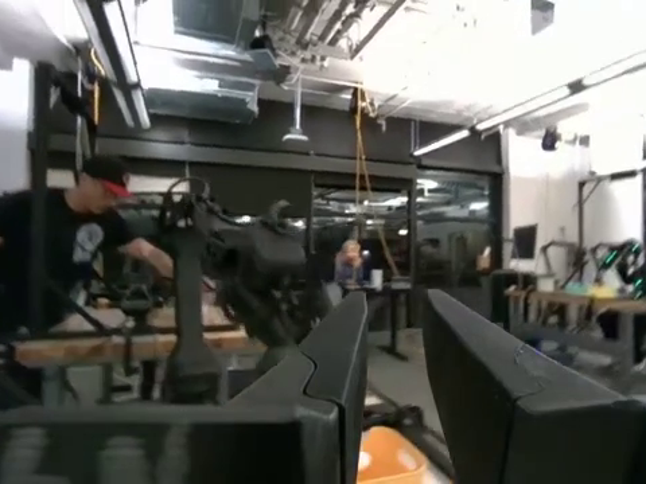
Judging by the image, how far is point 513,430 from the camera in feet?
0.201

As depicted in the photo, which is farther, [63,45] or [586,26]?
[63,45]

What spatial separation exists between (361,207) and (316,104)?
1278mm

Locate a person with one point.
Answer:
[49,256]

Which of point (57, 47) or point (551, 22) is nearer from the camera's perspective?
point (551, 22)

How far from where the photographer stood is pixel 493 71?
3.993 metres

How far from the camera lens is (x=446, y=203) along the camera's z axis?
17.189 ft

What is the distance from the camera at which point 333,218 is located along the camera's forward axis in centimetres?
500.5

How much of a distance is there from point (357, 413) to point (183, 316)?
70.9 cm

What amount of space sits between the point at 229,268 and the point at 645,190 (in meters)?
4.748

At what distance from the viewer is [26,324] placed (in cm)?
181.8

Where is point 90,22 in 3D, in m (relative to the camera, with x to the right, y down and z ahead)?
(-1.251, -1.192, 2.468)

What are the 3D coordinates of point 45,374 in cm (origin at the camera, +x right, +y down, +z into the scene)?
(-96.8, 46.5, 161.7)

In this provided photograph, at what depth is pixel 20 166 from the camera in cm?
367.9

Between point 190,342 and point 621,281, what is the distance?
3.686m

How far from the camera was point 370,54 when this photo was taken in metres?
3.824

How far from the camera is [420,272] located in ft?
16.937

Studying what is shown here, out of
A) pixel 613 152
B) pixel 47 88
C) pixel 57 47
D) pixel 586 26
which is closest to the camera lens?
pixel 47 88
